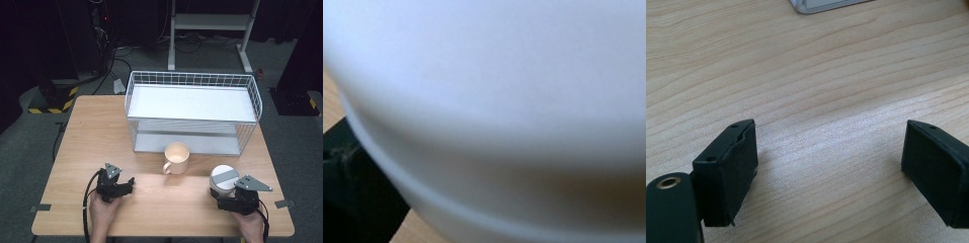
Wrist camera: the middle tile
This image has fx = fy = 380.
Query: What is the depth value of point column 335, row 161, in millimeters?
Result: 68 mm, roughly.
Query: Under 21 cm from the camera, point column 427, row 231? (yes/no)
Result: yes
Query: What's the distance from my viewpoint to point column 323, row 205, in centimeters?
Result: That's 7.2 cm.
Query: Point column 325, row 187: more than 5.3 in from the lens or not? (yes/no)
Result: no
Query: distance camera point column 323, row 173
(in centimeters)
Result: I'd say 7.0 cm.
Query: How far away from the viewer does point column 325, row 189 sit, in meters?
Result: 0.071 m or so.
